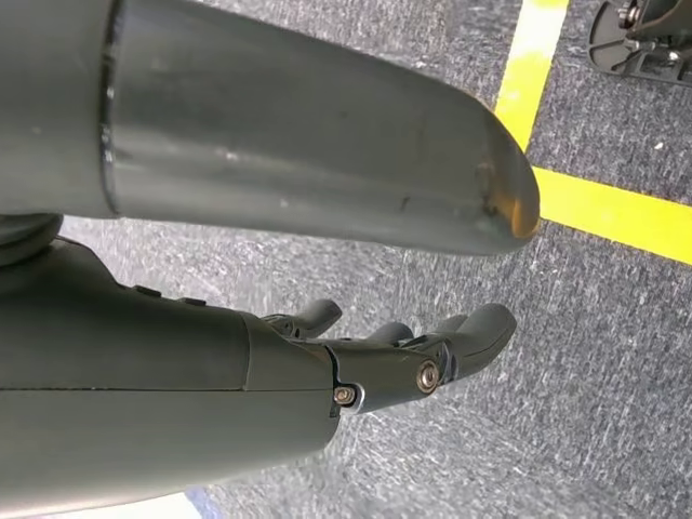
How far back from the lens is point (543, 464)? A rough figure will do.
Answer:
64 cm
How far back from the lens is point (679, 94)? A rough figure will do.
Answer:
49 cm
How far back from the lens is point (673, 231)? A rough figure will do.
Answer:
50 cm
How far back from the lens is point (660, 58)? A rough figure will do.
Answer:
48 cm
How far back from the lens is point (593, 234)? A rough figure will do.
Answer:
57 cm
